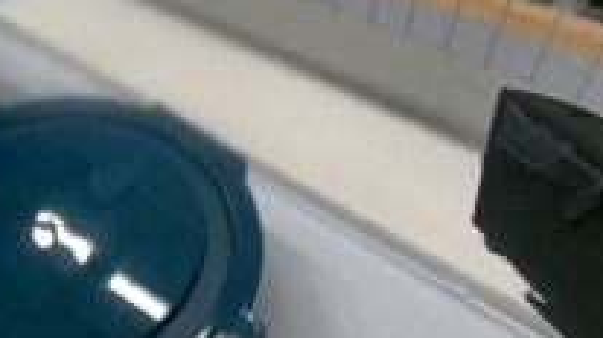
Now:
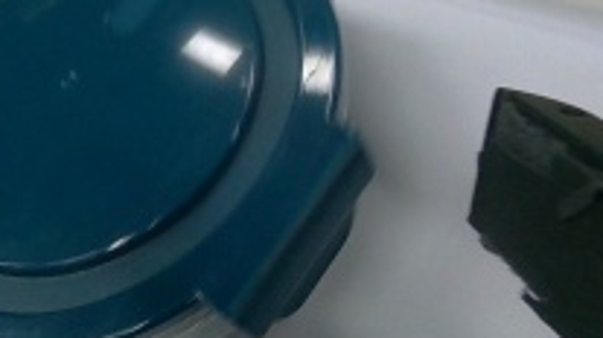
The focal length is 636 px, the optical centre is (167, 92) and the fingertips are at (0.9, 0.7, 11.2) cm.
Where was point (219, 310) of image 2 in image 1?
out of view
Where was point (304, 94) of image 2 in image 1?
[229, 291]
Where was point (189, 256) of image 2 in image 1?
out of view
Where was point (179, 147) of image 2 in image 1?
[126, 309]
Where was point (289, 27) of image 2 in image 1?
[226, 232]
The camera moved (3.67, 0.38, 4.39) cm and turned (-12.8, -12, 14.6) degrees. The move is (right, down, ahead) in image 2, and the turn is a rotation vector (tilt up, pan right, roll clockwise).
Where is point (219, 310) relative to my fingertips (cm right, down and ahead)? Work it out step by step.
Match in image 1: out of view, so can't triangulate
Depth ≈ 12.7 cm
Right of the camera = (x - centre x) * depth / focal length = (219 - 167) * 12.7 / 636 = 1.0 cm
Down from the camera = (y - centre y) * depth / focal length = (310 - 92) * 12.7 / 636 = 4.4 cm
From the fingertips = (right, down, depth) - fingertips = (1.0, 4.4, 12.7) - (0.9, 0.7, 11.2) = (0.1, 3.7, 1.5) cm
Between the fingers? no
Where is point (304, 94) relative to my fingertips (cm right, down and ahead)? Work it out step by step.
Match in image 1: (229, 291)
Lens distortion: small
Without the rotation = (229, 291) rotated by (12.8, 12, -14.6) degrees = (394, 111)
Parallax in x = 394 - 304 = 90 px
Pixels from centre = 394 - 167 = 227 px
Depth = (focal length * move right - pixels from centre * move ahead) / parallax = (636 * 3.67 - 227 * 4.39) / 90 = (2334.12 - 996.53) / 90 = 1337.59 / 90 = 14.9 cm
Right of the camera = (x - centre x) * depth / focal length = (304 - 167) * 14.9 / 636 = 3.2 cm
Down from the camera = (y - centre y) * depth / focal length = (94 - 92) * 14.9 / 636 = 0.0 cm
From the fingertips = (right, down, depth) - fingertips = (3.2, 0.0, 14.9) - (0.9, 0.7, 11.2) = (2.3, -0.7, 3.7) cm
Between the fingers? no
